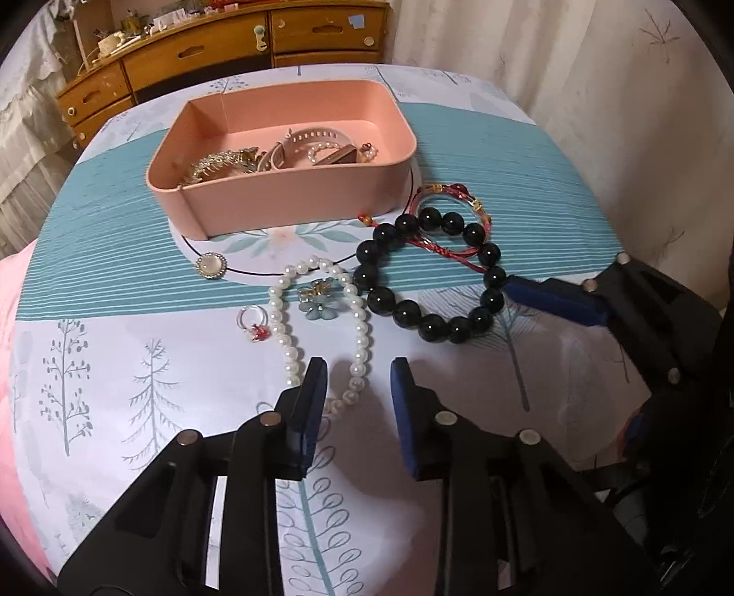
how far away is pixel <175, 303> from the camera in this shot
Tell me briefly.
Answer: Maybe 0.155m.
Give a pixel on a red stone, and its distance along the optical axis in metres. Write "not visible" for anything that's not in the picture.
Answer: <255, 323>, 0.155m
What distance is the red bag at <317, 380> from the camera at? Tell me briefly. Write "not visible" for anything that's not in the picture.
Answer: not visible
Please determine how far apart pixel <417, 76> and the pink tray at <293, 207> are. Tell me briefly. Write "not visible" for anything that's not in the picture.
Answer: ~0.334m
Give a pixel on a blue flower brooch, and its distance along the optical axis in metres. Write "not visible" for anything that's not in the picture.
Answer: <315, 297>, 0.163m
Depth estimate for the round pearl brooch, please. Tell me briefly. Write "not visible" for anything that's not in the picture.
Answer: The depth is 0.164m.
